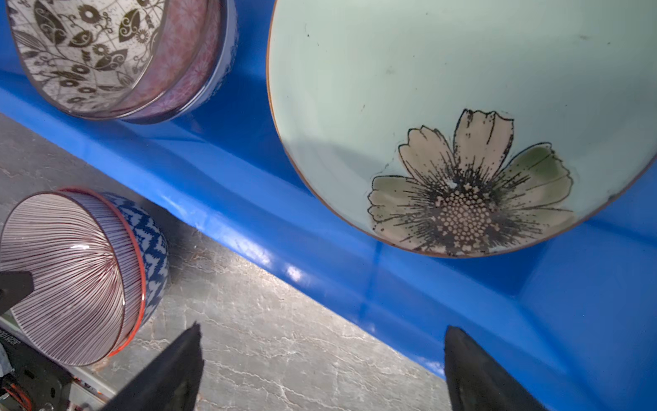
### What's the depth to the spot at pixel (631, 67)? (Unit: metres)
About 0.127 metres.

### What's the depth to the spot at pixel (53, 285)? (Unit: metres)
About 0.222 metres.

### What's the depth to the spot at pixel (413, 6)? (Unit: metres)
About 0.150 metres.

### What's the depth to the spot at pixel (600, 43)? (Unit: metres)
About 0.132 metres.

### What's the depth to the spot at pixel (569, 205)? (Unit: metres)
About 0.138 metres.

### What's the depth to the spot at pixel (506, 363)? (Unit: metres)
About 0.114 metres.

